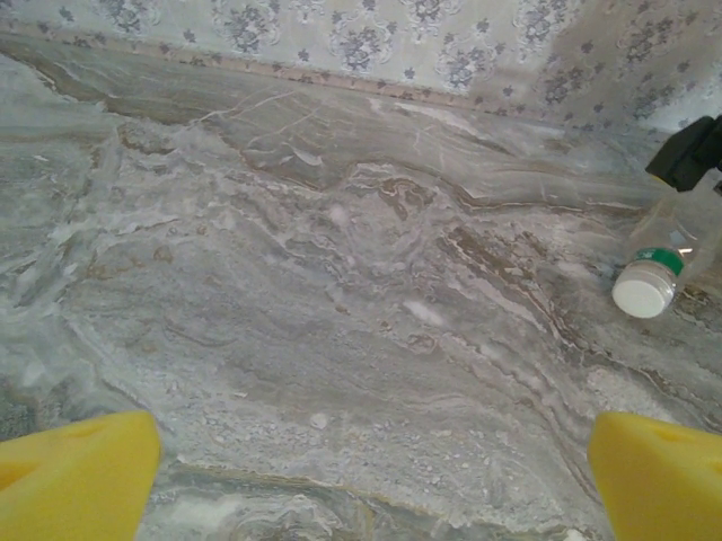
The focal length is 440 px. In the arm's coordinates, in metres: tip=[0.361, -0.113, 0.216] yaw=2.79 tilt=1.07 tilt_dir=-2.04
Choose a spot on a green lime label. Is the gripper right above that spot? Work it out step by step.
Green lime label: at (662, 256)
Where the gripper would land: (302, 525)
Gap right in the picture: about 0.271 m
Gap up in the picture: about 0.191 m
Picture right, in the arm's axes = (cos(yaw), sin(yaw)) = (cos(2.79), sin(2.79)) = (-0.939, 0.344)
Picture up, in the arm's axes = (-sin(yaw), cos(yaw)) = (-0.344, -0.939)
Move = gap right * picture right + gap up * picture up = 0.271 * (-0.939, 0.344) + 0.191 * (-0.344, -0.939) = (-0.320, -0.086) m
Target = tip + move = (0.361, -0.113) + (-0.320, -0.086) = (0.041, -0.199) m
Length of the move = sqrt((-0.320)^2 + (-0.086)^2) = 0.331 m
Lined up (within 0.02 m)? 0.331 >= 0.02, so no
